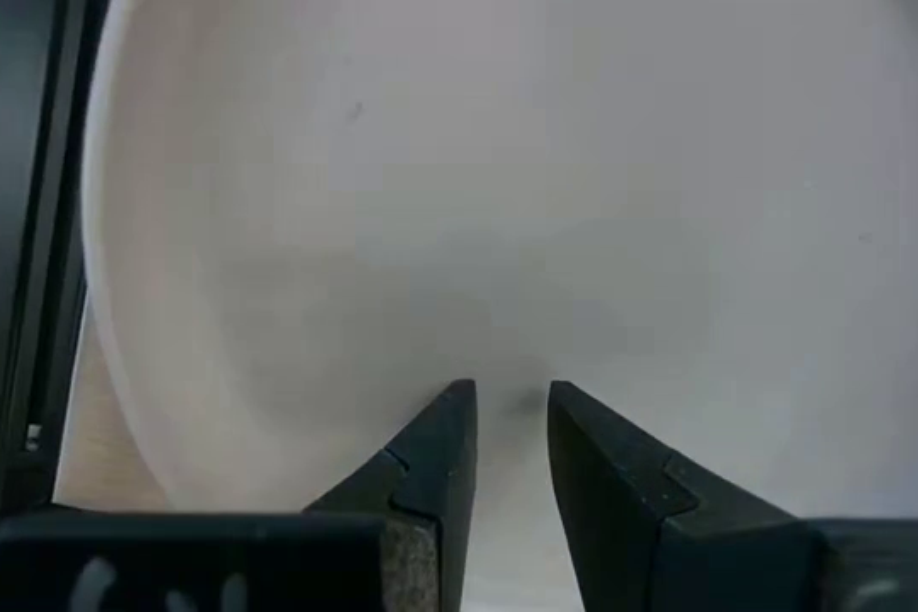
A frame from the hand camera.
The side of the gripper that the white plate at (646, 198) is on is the right.
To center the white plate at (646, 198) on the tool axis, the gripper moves 2.8 centimetres to the right and 3.8 centimetres up.
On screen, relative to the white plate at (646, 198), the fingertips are lower.
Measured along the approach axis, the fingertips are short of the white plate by 2.2 centimetres.
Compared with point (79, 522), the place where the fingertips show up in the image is higher.
